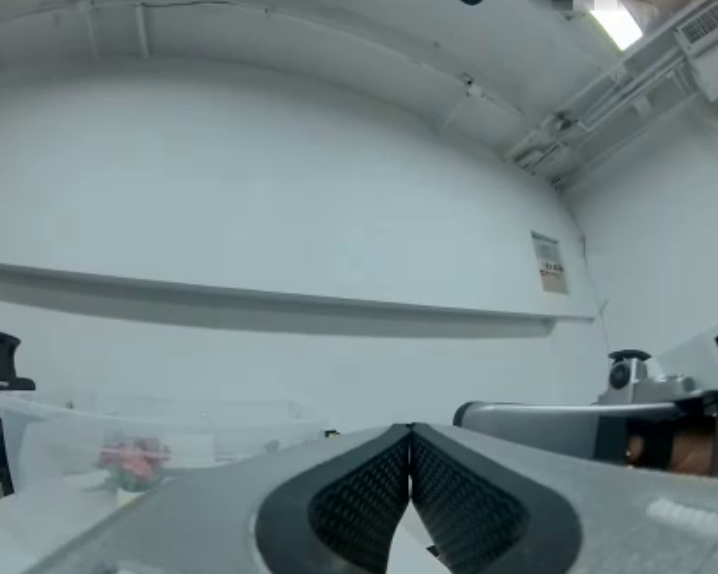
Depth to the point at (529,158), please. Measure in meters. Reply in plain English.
2.0m or so.
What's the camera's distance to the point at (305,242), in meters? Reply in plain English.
That's 1.3m.
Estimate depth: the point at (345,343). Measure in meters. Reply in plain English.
Looks like 1.4m.
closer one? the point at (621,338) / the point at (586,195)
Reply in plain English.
The point at (621,338) is in front.
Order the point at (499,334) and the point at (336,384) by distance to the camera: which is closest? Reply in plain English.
The nearer one is the point at (336,384).
